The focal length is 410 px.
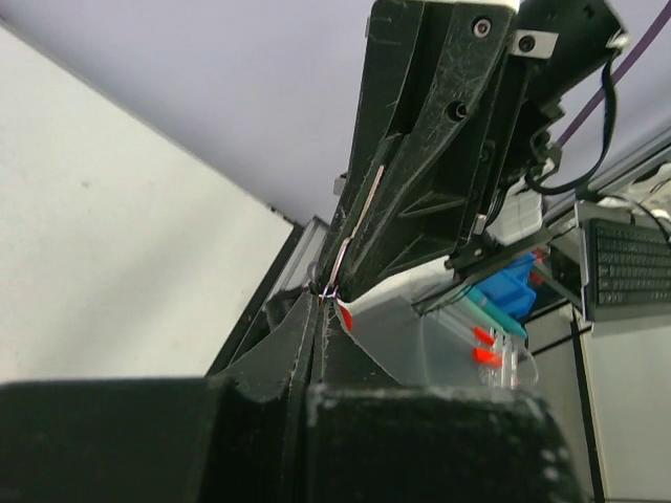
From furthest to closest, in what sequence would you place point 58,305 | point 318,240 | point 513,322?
1. point 513,322
2. point 318,240
3. point 58,305

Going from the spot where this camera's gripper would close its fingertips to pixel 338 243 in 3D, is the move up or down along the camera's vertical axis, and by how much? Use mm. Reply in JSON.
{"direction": "up", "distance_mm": 22}

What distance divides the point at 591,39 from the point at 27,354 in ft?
2.041

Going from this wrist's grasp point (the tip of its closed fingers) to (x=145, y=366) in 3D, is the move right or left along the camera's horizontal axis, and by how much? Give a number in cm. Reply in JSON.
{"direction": "left", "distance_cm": 25.0}

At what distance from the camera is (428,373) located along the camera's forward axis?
81.5 centimetres

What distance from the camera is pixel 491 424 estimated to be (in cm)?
3.2

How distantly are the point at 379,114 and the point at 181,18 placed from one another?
646 millimetres

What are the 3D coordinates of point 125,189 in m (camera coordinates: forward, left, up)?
(0.675, 0.343, 0.111)

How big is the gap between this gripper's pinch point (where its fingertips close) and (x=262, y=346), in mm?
54

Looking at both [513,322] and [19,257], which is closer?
[19,257]

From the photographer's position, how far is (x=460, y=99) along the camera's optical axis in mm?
153

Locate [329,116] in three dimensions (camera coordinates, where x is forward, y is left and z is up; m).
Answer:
(0.694, 0.006, 0.235)

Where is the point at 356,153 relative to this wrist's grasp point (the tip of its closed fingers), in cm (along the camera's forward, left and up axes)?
(1.0, -1.4, 5.7)

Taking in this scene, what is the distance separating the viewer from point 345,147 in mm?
727

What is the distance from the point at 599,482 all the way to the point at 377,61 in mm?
2616

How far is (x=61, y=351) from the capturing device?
51.3cm

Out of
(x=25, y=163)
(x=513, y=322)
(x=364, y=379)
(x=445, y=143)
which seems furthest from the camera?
(x=513, y=322)

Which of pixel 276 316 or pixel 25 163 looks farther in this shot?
pixel 25 163

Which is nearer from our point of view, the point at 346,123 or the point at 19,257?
the point at 19,257

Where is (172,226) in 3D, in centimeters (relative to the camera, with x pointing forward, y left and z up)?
(68.5, 26.8, 4.9)

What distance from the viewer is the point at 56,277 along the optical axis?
1.817 ft

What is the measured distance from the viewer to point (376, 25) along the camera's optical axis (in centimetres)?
16.8

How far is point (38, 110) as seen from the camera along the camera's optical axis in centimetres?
66.6

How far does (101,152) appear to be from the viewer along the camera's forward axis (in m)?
0.686

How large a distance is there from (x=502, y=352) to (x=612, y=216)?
1.447ft

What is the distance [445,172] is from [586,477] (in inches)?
100.97

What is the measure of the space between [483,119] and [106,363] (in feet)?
1.794
